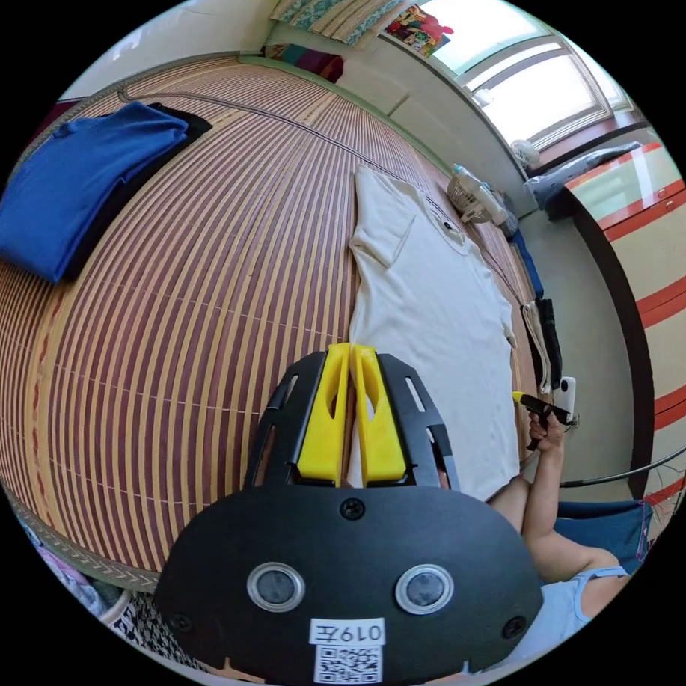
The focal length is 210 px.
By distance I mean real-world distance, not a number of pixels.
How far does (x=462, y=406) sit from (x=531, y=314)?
117.0 centimetres

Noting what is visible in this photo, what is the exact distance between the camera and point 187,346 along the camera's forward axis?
7.70 inches

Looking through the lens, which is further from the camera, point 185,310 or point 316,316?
point 316,316

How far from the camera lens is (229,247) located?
0.812 ft

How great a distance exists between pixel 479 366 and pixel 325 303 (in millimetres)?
486

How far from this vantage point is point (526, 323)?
1069 millimetres

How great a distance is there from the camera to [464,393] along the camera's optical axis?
0.448 metres

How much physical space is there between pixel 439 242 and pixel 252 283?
55.8 cm

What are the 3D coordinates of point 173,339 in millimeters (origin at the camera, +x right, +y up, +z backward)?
(-187, 5, -188)

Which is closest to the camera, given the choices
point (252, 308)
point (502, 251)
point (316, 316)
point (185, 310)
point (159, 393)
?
point (159, 393)

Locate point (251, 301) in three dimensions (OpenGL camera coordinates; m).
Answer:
(-0.115, 0.052, -0.248)

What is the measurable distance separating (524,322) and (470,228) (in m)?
0.706

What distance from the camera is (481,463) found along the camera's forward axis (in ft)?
1.505

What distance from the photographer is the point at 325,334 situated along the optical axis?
291 mm

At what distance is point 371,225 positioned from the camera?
0.378m

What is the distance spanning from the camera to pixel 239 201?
0.894 ft

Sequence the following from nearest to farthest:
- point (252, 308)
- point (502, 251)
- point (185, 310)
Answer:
point (185, 310) < point (252, 308) < point (502, 251)

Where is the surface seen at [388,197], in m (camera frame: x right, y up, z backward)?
(0.117, 0.378, -0.465)

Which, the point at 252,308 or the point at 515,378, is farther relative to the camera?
the point at 515,378

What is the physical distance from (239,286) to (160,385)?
15.1 cm

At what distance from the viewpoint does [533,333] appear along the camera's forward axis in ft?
3.365

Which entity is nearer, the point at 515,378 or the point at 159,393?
the point at 159,393

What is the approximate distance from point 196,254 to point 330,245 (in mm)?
212
